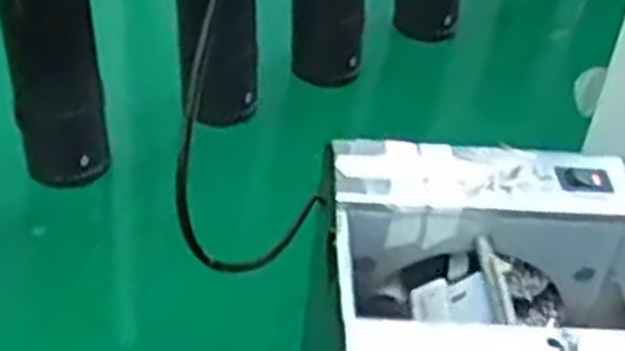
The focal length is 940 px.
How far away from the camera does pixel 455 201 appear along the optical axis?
0.368 m

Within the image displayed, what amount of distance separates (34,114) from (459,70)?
18.45 inches

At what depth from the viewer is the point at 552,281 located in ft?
1.299

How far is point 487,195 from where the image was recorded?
37.2 centimetres

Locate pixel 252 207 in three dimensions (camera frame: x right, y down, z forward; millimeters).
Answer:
(-46, 25, 720)

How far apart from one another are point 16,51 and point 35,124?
48mm

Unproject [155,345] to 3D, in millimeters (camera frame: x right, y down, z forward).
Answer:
(-105, 113, 620)

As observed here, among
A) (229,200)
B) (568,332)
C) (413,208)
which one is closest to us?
(568,332)

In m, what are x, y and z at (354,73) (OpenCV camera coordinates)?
(0.033, -0.080, 0.731)

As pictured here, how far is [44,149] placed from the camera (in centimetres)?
58.6

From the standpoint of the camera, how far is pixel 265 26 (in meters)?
0.708

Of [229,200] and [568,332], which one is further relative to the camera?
[229,200]

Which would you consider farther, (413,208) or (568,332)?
(413,208)

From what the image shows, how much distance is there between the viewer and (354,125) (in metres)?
0.750

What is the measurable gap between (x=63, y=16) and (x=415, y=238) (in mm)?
291

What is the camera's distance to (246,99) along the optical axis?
2.221ft

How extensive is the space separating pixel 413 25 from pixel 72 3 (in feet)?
1.102

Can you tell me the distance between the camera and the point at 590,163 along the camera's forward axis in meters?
0.391

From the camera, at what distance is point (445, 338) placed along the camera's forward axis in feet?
1.034

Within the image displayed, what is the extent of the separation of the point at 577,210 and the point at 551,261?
2.8 cm

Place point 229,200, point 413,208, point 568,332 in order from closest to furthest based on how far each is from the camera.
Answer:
point 568,332
point 413,208
point 229,200

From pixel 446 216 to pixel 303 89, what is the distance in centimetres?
37.6
